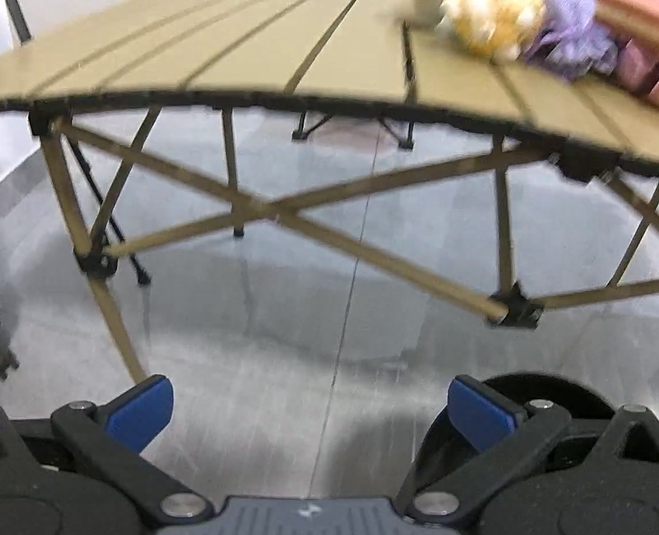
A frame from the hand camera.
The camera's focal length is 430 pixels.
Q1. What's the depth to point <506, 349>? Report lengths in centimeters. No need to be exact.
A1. Approximately 70 cm

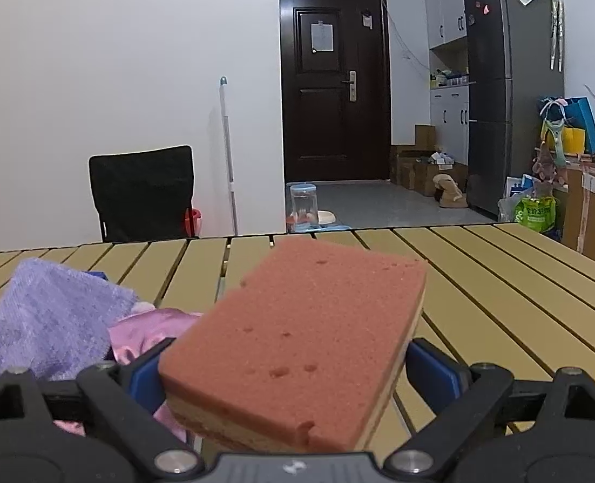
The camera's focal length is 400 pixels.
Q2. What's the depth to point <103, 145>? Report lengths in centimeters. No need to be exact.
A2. Approximately 162 cm

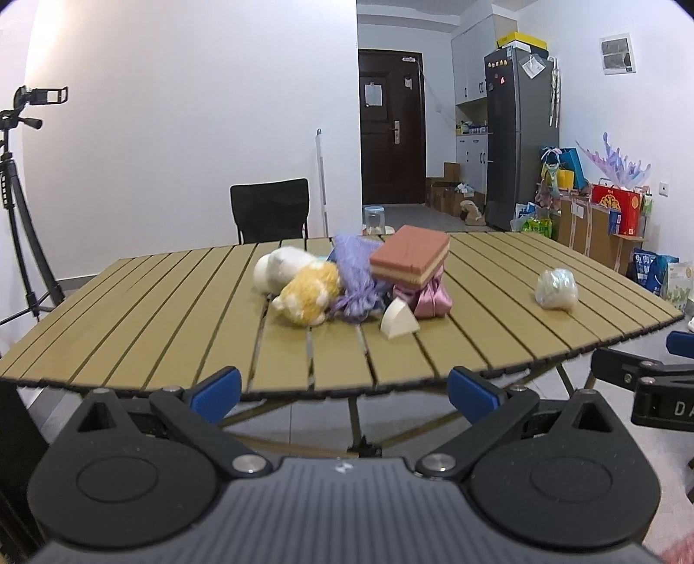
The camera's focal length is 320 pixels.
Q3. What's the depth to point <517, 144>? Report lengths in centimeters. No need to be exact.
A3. Approximately 233 cm

